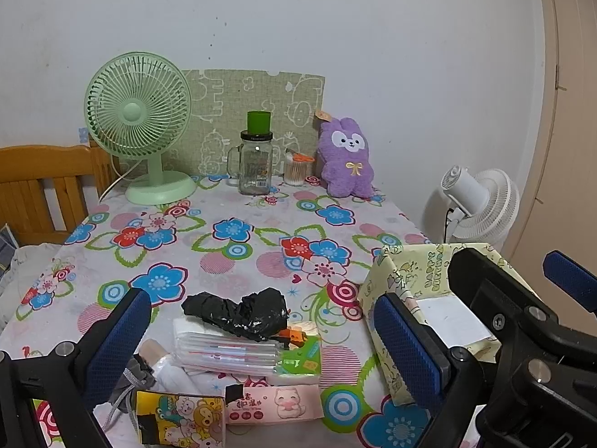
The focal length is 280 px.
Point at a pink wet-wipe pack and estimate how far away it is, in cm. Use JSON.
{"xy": [276, 406], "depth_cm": 21.0}
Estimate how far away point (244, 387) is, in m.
0.229
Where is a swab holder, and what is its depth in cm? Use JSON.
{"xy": [297, 168], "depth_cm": 68.4}
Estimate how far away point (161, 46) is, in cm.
58.3
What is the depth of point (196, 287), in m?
0.365
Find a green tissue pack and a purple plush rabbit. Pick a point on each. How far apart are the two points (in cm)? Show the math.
Green tissue pack: pixel (301, 356), depth ≈ 25.0 cm
Purple plush rabbit: pixel (349, 159), depth ≈ 64.0 cm
Gap across the image ≈ 32.0 cm
Depth gap = 64.0 − 25.0 = 39.0 cm
Total distance = √(gap across the image² + depth gap²) = √(32.0² + 39.0²) = 50.4 cm
